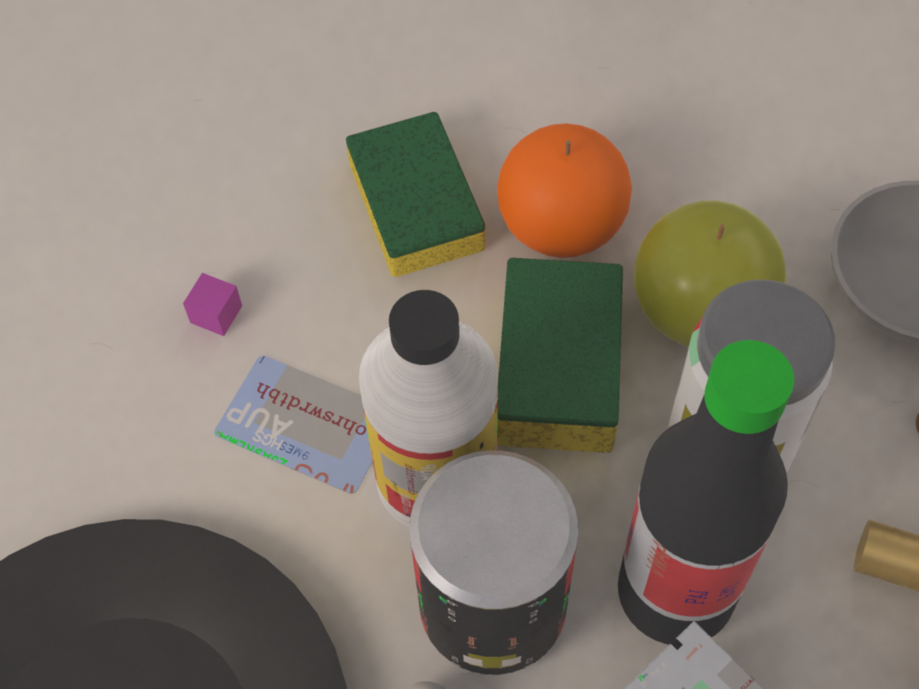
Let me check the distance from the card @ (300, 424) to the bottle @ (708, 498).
10.7 in.

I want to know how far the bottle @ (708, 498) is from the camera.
21.9 in.

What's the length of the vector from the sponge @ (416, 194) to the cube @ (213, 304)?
5.1 in.

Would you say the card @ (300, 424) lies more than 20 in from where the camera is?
Yes.

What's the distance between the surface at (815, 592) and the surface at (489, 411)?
8.0 in.

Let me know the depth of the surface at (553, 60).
34.5 in.

